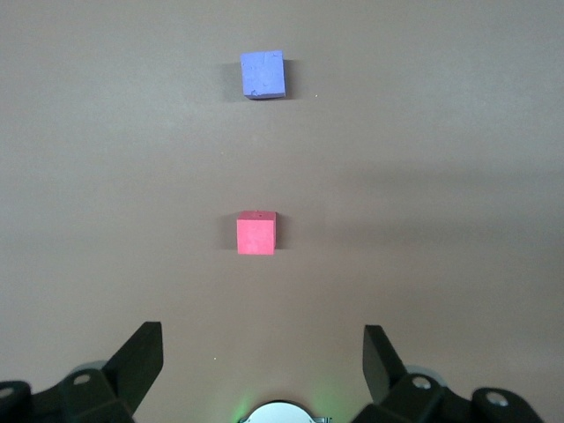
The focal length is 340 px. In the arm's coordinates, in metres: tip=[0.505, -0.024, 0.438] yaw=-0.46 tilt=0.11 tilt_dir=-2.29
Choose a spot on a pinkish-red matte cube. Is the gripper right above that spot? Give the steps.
Pinkish-red matte cube: at (256, 225)
Where the gripper would land: (286, 201)
Gap right in the image ~ -0.048 m
Gap up in the image ~ -0.028 m
Image right, in the arm's axes = (cos(yaw), sin(yaw)) = (cos(-0.46), sin(-0.46)) = (0.896, -0.444)
Image up, in the arm's axes = (-sin(yaw), cos(yaw)) = (0.444, 0.896)
Move = gap right * image right + gap up * image up = -0.048 * (0.896, -0.444) + (-0.028) * (0.444, 0.896) = (-0.055, -0.004) m
New position = tip + move = (0.505, -0.024) + (-0.055, -0.004) = (0.450, -0.028) m
Distance to move = sqrt((-0.055)**2 + (-0.004)**2) = 0.055 m
Lined up (within 0.02 m)? 0.055 >= 0.02, so no
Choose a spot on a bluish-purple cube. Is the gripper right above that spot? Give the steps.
Bluish-purple cube: at (261, 66)
Where the gripper would land: (286, 201)
Gap right in the image ~ -0.031 m
Gap up in the image ~ 0.210 m
Image right, in the arm's axes = (cos(yaw), sin(yaw)) = (cos(-0.46), sin(-0.46)) = (0.896, -0.444)
Image up, in the arm's axes = (-sin(yaw), cos(yaw)) = (0.444, 0.896)
Move = gap right * image right + gap up * image up = -0.031 * (0.896, -0.444) + 0.210 * (0.444, 0.896) = (0.065, 0.202) m
New position = tip + move = (0.505, -0.024) + (0.065, 0.202) = (0.570, 0.178) m
Distance to move = sqrt(0.065**2 + 0.202**2) = 0.212 m
Lined up (within 0.02 m)? 0.212 >= 0.02, so no
